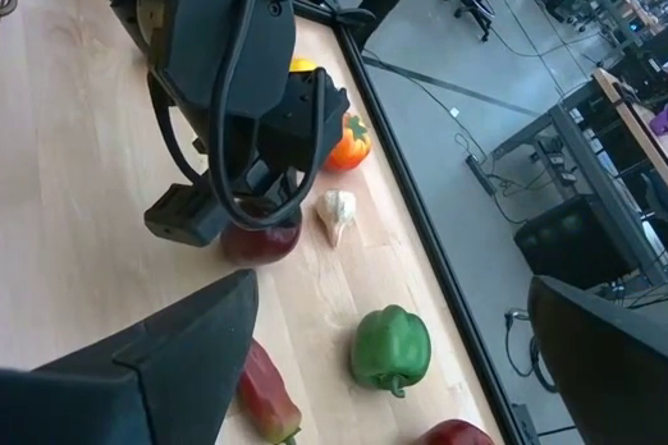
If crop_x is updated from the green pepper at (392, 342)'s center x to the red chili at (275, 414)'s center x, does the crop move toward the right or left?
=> Left.
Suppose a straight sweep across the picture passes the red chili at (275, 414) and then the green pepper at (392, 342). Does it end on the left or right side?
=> Right.
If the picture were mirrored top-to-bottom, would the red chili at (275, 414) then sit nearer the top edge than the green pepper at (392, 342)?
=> Yes.
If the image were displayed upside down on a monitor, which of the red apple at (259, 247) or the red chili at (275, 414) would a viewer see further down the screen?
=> The red apple.
